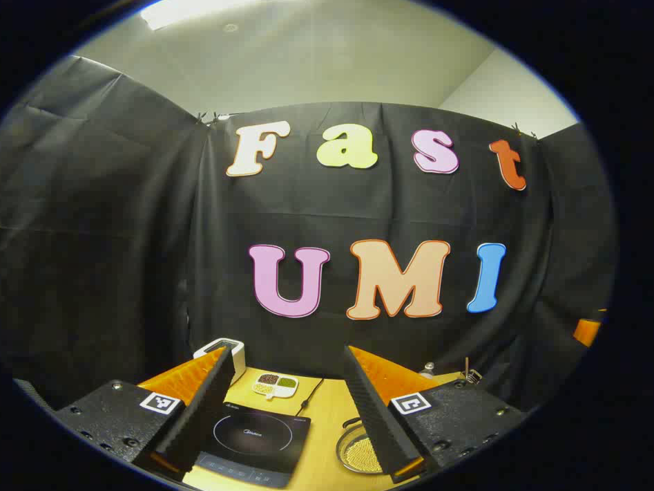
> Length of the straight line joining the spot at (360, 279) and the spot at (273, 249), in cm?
31.8 cm
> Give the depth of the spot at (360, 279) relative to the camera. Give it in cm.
71.7 cm
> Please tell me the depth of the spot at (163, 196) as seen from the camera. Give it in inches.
25.4 in
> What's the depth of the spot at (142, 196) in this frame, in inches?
21.5 in
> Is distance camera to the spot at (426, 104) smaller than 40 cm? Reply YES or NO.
NO
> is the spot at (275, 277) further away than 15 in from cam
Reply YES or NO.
YES
